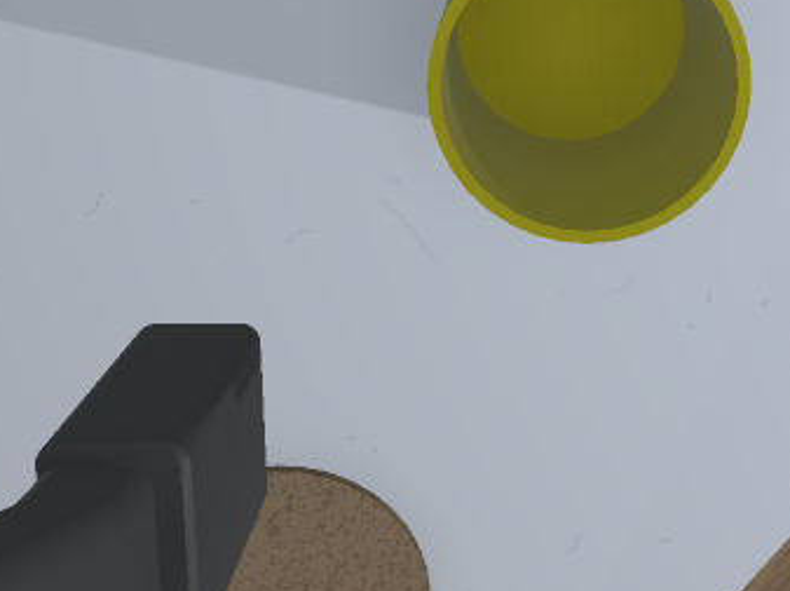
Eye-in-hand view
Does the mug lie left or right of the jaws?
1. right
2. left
1
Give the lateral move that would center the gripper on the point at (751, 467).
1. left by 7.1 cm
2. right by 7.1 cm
2
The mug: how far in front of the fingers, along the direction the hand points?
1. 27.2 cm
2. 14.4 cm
1
